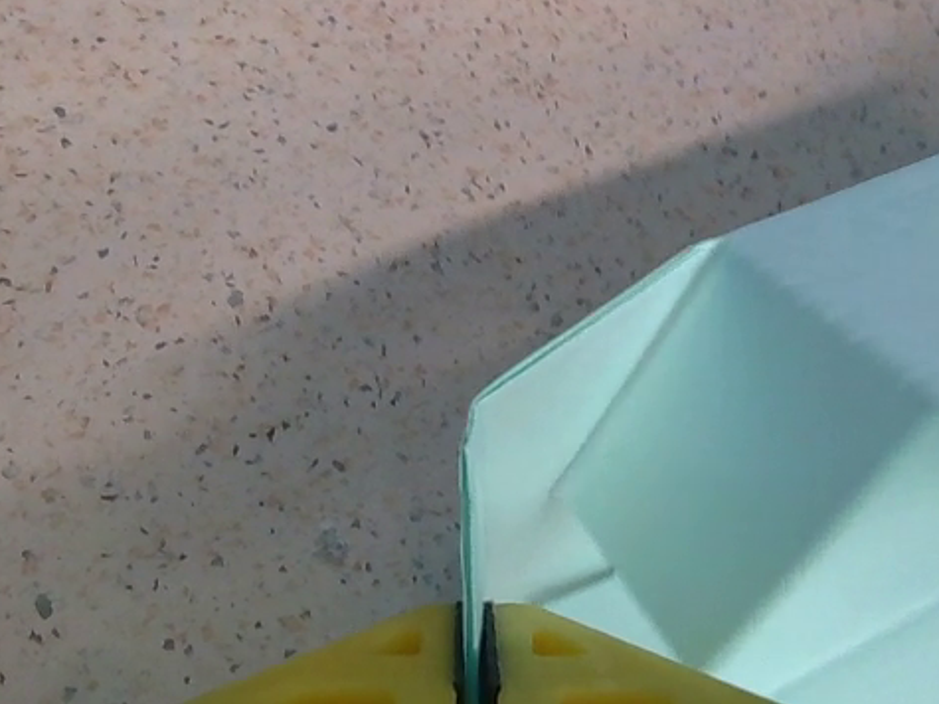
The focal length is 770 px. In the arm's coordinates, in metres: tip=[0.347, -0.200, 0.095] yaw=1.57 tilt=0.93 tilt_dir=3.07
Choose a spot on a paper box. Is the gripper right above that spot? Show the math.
Paper box: pixel (805, 471)
Where the gripper would land: (443, 688)
Offset right in the image ≈ 0.043 m
Offset up in the image ≈ 0.022 m
Image right, in the arm's axes = (cos(yaw), sin(yaw)) = (cos(1.57), sin(1.57)) = (0.001, 1.000)
Image up, in the arm's axes = (-sin(yaw), cos(yaw)) = (-1.000, 0.001)
Move = offset right × image right + offset up × image up = 0.043 × (0.001, 1.000) + 0.022 × (-1.000, 0.001) = (-0.022, 0.043) m
Target = tip + move = (0.347, -0.200) + (-0.022, 0.043) = (0.325, -0.157) m
Distance to move = √((-0.022)² + 0.043²) = 0.048 m
Lined up (within 0.02 m)? 0.048 ≥ 0.02, so no
